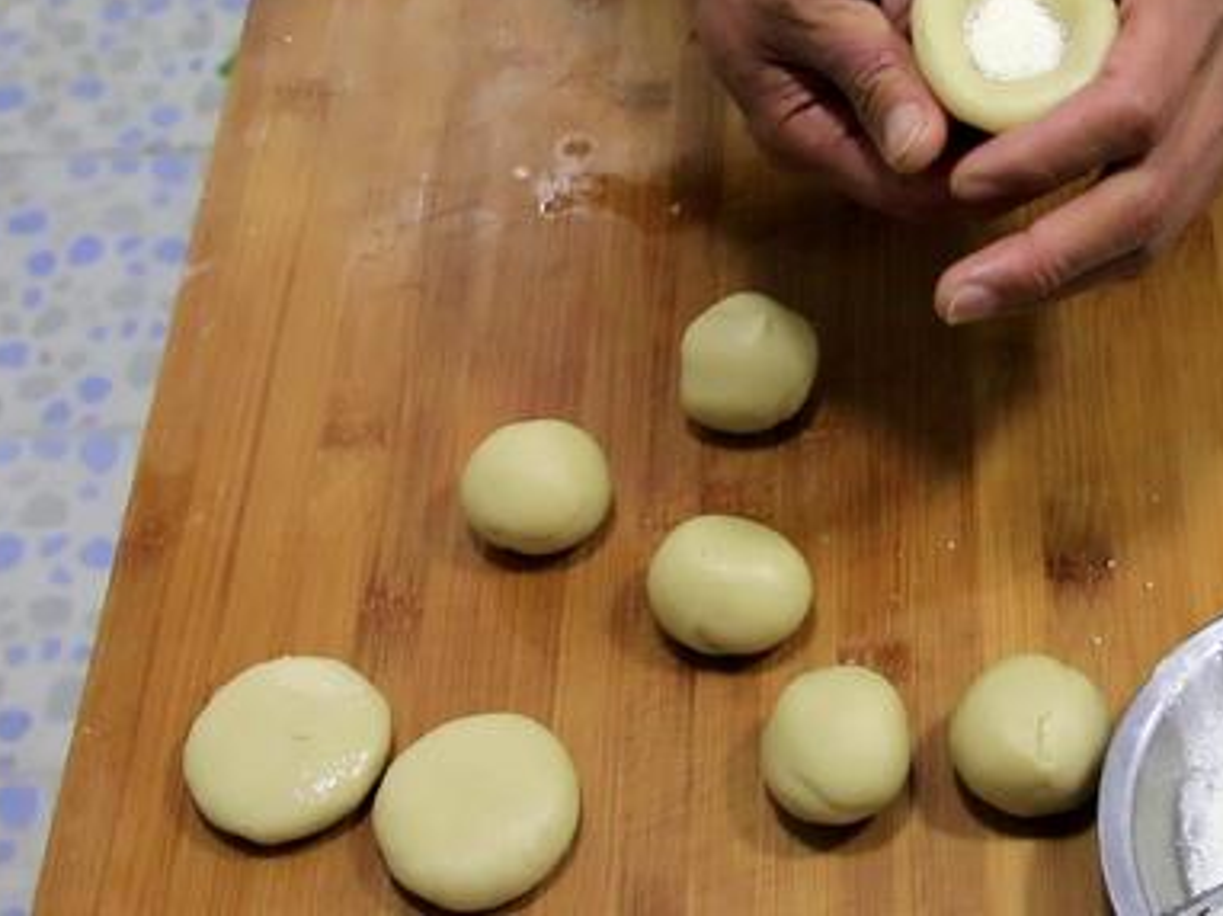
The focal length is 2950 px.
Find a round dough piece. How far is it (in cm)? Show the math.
Position in the image: (286, 747)
Endpoints: (193, 802), (382, 696)
Span in the image = √((382 - 193)² + (802 - 696)²) = 217 px
True span ≈ 6.4 cm
Depth = focal length × true span / span in the image = 2950 × 6.4 / 217 = 87.0 cm
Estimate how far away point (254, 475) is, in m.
0.939
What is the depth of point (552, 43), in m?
1.032
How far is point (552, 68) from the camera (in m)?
1.027
